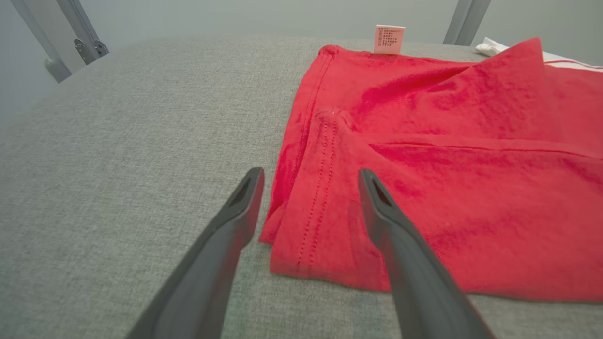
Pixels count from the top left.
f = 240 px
Depth check: is the surface at [227, 81] in front of the surface at [540, 299] from the camera's point of view? Write 1 for yes and 0 for no.
Answer: 0
Find the distance between the surface at [382, 289] and the camera. A rough figure will do. Spell it out.
Answer: one hundred seven millimetres
depth of the surface at [108, 92]
A rough figure will do. Spell it out.
Answer: two hundred twenty-three millimetres
how far away is the surface at [329, 223] from the camera in this shot
A rough figure will do. Spell it out.
Answer: one hundred seventeen millimetres
Estimate how far the surface at [108, 92] lies from the surface at [194, 68] in the physical scene. A rough figure will do. Spell it out.
Answer: eighty-five millimetres
Which has the larger depth value, the surface at [194, 68] or the surface at [137, 118]?
Answer: the surface at [194, 68]
